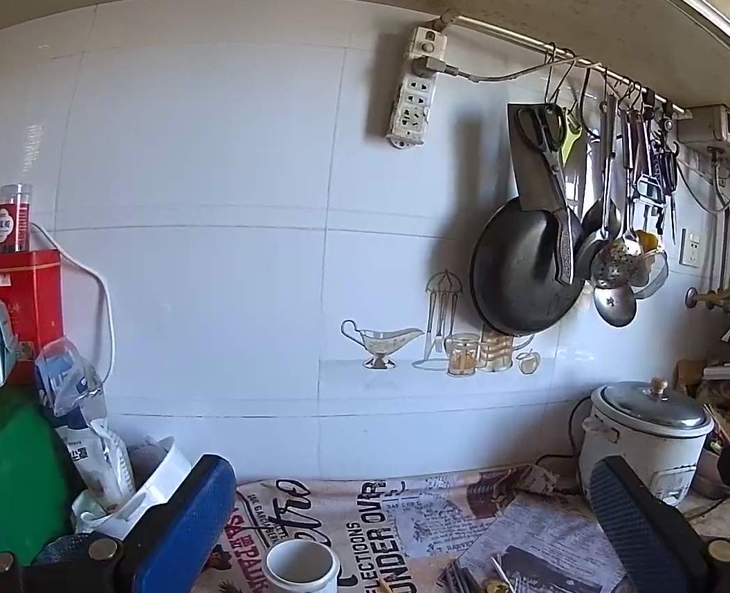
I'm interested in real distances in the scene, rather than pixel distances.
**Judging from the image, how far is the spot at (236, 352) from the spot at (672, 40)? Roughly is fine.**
86 centimeters.

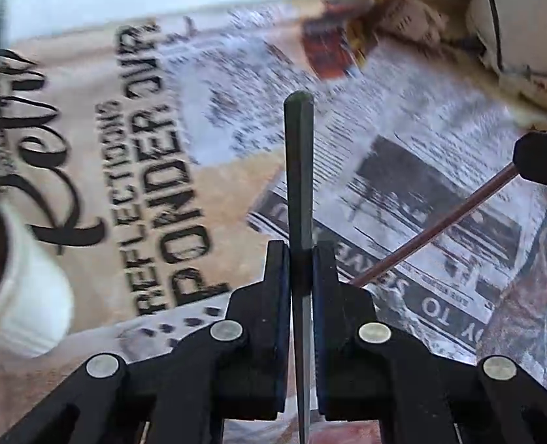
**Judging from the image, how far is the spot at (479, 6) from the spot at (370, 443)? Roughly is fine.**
50 centimeters.

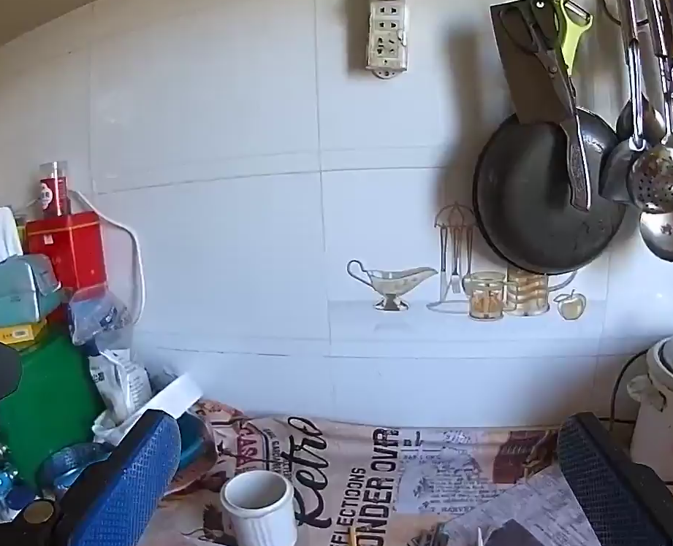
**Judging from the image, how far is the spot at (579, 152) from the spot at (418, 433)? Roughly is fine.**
49 centimeters.

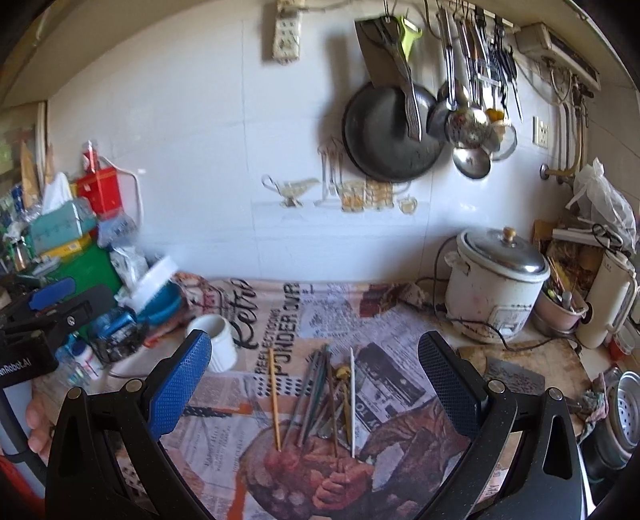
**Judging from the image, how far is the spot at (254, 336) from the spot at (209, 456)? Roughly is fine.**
31 centimeters.

